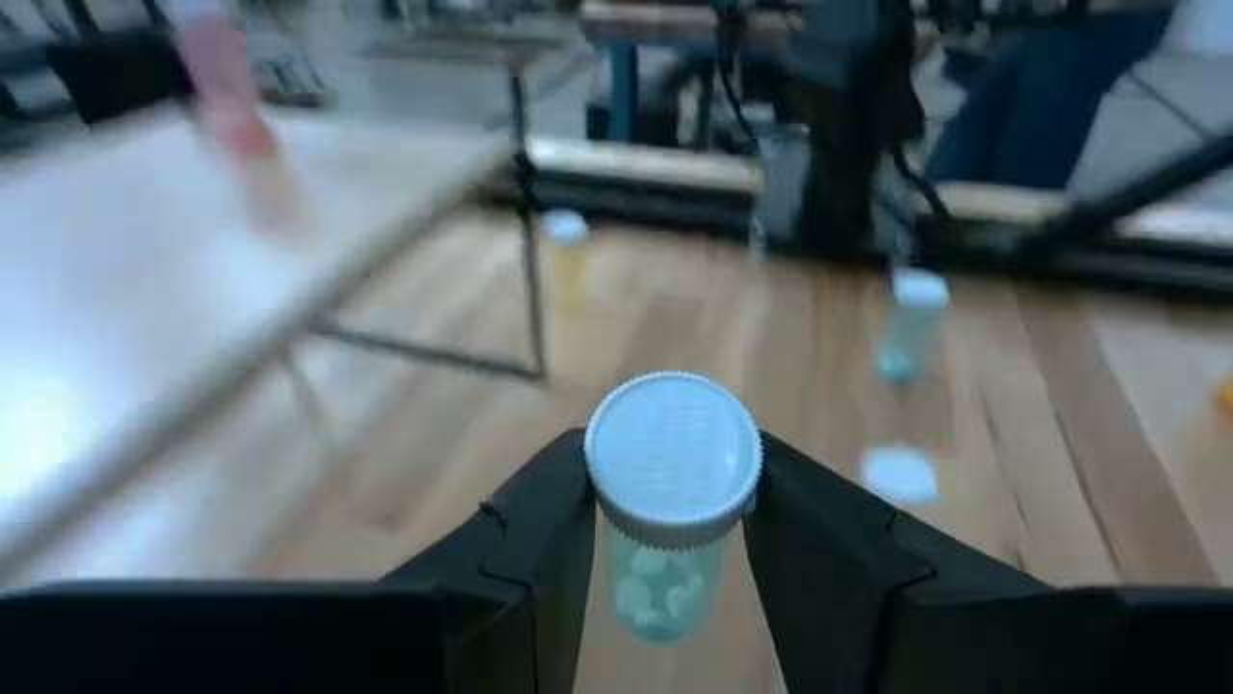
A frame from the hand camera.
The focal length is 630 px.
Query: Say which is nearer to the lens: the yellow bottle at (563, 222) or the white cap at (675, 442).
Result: white cap
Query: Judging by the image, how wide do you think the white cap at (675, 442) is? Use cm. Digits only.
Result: 2.5
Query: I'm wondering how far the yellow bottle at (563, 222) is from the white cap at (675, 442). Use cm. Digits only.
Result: 35.2
